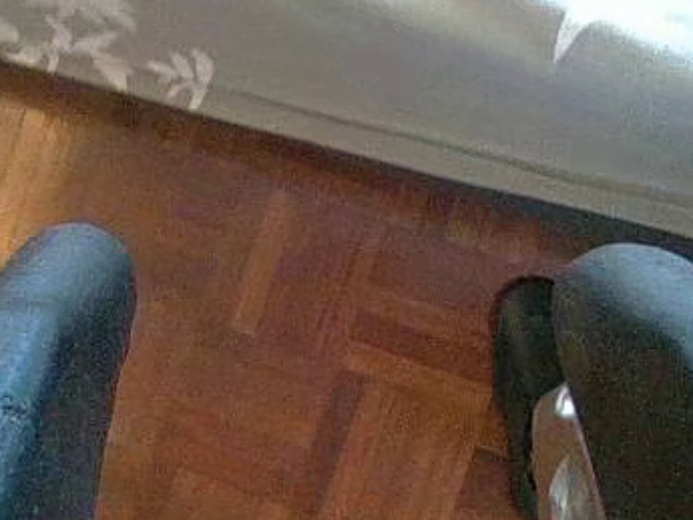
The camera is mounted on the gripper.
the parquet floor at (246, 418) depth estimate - 69.7 cm.
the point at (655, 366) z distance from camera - 8.1 cm.
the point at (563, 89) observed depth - 29.7 cm.
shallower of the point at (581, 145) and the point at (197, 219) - The point at (581, 145).
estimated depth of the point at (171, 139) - 66.9 cm.
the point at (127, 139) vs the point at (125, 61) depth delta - 24.0 cm.
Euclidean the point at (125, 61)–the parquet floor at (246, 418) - 36.4 cm.
